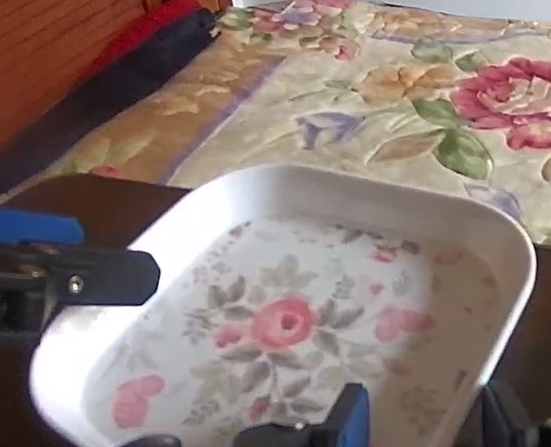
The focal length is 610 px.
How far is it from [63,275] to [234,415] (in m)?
0.06

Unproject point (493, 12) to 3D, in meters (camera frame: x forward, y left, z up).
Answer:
(1.712, -0.634, 0.657)

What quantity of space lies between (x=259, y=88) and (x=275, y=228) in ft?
2.41

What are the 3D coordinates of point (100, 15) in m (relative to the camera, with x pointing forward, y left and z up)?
(0.987, 0.315, 0.351)

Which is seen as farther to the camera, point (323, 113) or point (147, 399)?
point (323, 113)

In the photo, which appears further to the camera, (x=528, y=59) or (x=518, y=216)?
(x=528, y=59)

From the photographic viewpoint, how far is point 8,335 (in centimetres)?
15.1

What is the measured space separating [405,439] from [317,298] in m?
0.06

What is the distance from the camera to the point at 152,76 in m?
0.96

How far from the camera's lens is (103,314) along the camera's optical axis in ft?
0.64

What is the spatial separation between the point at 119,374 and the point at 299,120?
0.69 m

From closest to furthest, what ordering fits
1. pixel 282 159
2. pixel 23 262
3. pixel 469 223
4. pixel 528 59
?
pixel 23 262, pixel 469 223, pixel 282 159, pixel 528 59

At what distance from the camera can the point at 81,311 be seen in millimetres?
191

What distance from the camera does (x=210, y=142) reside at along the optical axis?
0.81 m

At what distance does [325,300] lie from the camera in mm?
187

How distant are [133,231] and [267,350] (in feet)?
0.40

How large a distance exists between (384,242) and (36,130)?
30.01 inches

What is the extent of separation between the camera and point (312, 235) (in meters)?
0.21

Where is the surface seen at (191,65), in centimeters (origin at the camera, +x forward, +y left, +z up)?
(99.2, 14.7, 25.9)

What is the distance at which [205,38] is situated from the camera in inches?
41.89

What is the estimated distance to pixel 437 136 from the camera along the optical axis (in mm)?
770

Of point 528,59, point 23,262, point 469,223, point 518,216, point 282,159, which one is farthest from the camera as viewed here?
point 528,59

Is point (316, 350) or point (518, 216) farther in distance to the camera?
point (518, 216)
